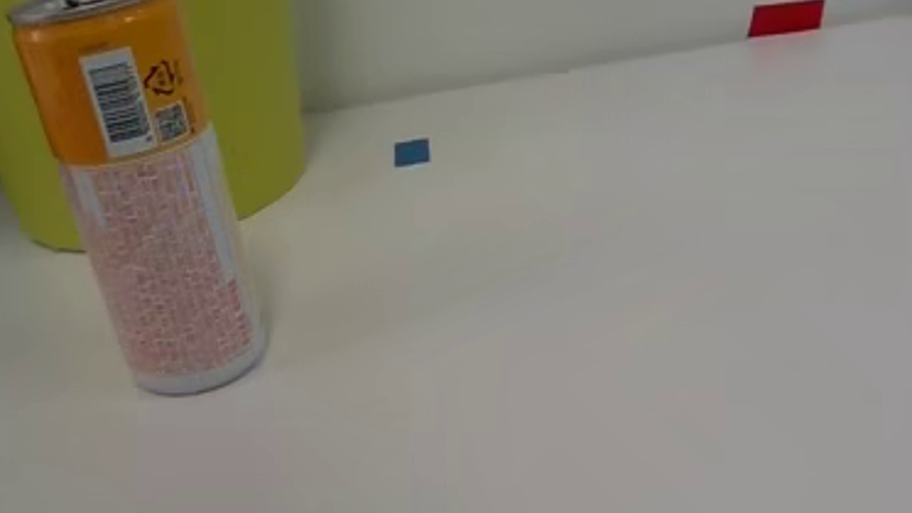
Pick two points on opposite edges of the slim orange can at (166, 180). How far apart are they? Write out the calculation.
Actual size ≈ 5.0 cm
Edges: (71, 207), (220, 165)
Apparent size = √((220 - 71)² + (207 - 165)²) = 155 px
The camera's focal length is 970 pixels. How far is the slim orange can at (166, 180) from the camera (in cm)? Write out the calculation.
Distance from the camera = focal length × actual size / apparent size = 970 × 5.0 / 155 = 31.3 cm
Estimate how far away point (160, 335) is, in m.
0.328
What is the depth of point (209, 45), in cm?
43.2
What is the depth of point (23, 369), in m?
0.382
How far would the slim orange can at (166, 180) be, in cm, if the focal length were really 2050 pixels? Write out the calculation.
Distance from the camera = focal length × actual size / apparent size = 2050 × 5.0 / 155 = 66.1 cm
